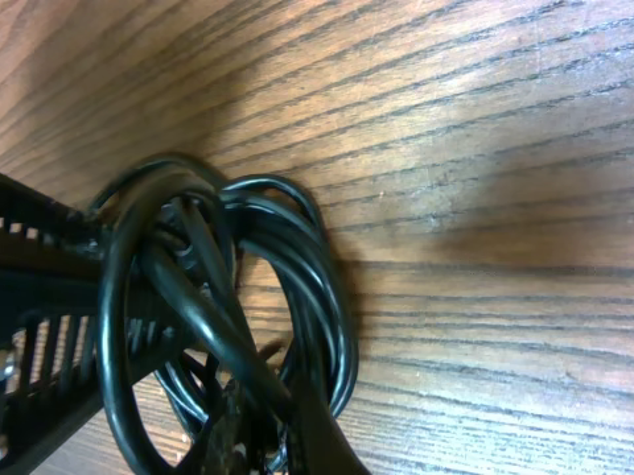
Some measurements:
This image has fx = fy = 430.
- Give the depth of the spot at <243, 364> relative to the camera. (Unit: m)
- Somewhere near 0.081 meters.
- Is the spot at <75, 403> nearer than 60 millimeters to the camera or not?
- no
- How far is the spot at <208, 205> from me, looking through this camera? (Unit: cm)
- Approximately 11.9 centimeters.
